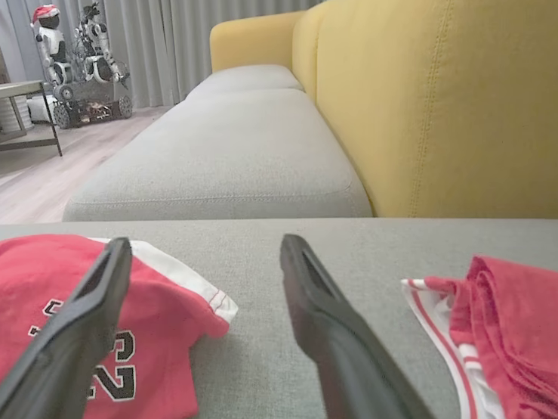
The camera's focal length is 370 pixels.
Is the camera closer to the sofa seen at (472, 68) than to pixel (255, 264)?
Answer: No.
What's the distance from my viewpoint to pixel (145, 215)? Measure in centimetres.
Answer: Its depth is about 61.1 centimetres.
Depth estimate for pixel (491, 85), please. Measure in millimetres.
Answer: The camera is 503 millimetres from pixel (491, 85).
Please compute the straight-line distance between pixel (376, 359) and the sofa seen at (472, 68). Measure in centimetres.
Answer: Estimated: 51.2 centimetres.
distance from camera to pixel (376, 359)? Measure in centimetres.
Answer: Around 7.1 centimetres.
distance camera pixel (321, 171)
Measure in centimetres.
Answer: It's about 67.0 centimetres away.
